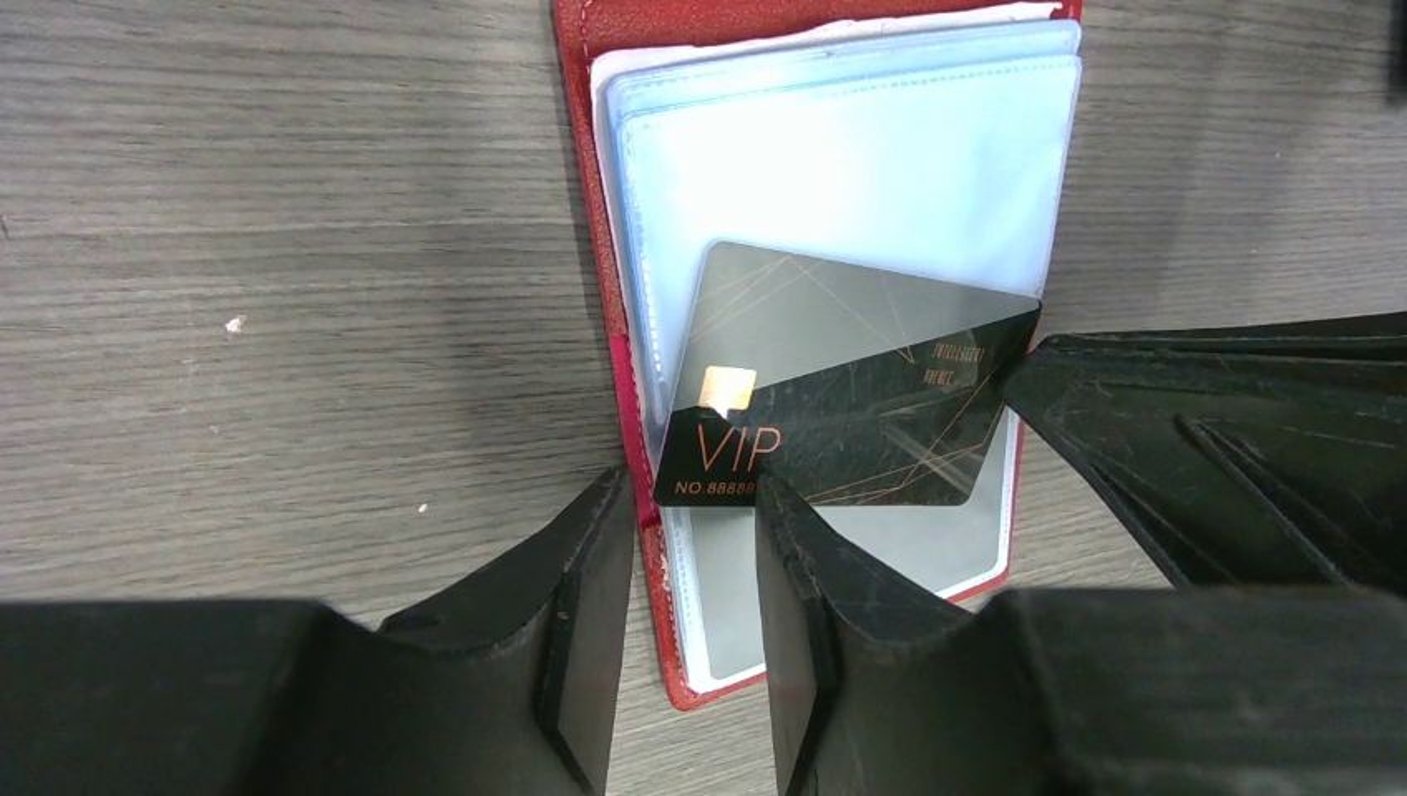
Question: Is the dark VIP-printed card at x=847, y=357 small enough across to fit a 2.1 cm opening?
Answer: Nope

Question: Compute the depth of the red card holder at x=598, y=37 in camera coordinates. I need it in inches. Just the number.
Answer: 4.5

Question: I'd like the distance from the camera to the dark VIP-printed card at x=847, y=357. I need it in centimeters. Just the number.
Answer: 14.7

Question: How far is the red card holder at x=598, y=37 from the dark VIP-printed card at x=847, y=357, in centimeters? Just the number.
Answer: 7.5

